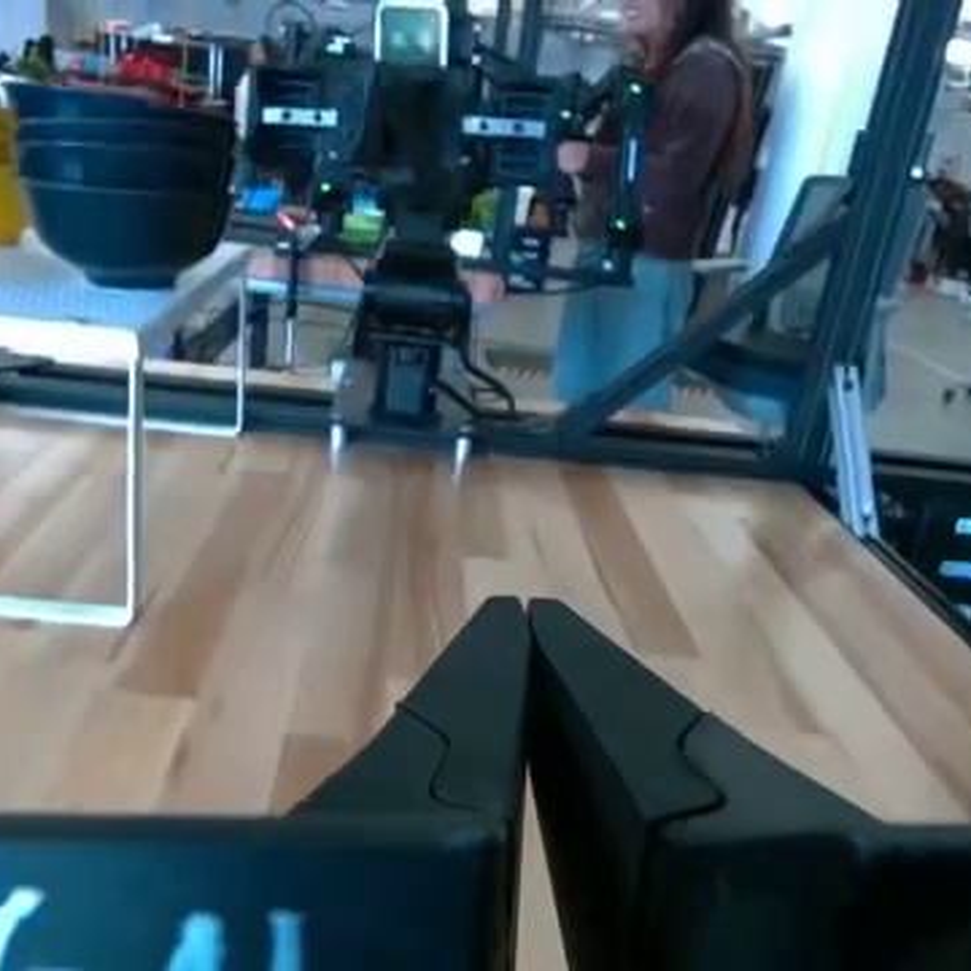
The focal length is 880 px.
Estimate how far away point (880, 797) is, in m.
0.40
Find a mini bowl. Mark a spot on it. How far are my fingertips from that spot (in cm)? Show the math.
Where the fingertips would meet: pixel (537, 646), depth ~ 11.0 cm
Mini bowl: pixel (106, 165), depth ~ 43.7 cm
Forward = object depth - fingertip depth = 43.7 - 11.0 = 32.7 cm
Right of the fingertips ~ -18.6 cm
Down from the fingertips ~ -18.4 cm
Straight-line distance = sqrt(forward**2 + right**2 + down**2) = sqrt(32.7**2 + (-18.6)**2 + (-18.4)**2) = 41.9 cm
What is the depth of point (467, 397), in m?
0.79
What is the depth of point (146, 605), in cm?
47.7
